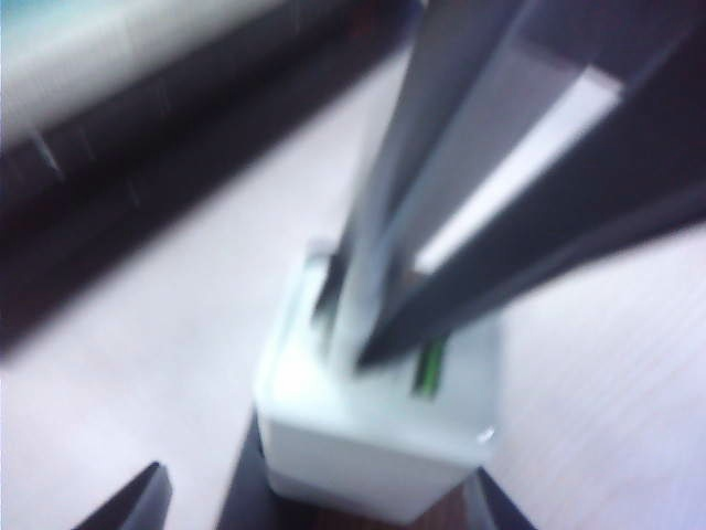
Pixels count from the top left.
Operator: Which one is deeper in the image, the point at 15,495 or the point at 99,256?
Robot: The point at 99,256
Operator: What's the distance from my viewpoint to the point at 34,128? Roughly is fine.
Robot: 7 inches
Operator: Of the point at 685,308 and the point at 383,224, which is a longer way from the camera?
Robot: The point at 685,308
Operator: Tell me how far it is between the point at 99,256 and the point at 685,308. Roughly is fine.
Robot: 10 inches
